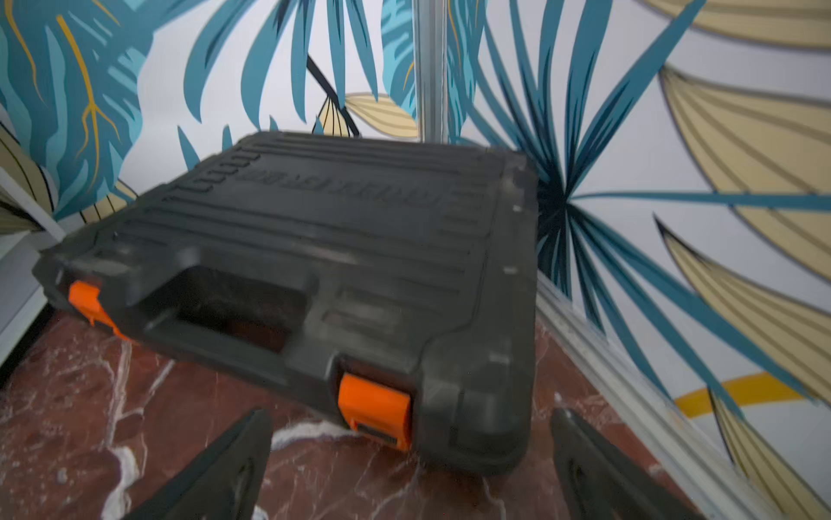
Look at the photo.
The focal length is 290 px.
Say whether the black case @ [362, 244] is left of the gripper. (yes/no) Yes
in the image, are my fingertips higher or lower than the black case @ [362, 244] Lower
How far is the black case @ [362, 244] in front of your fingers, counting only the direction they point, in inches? 4.9 inches
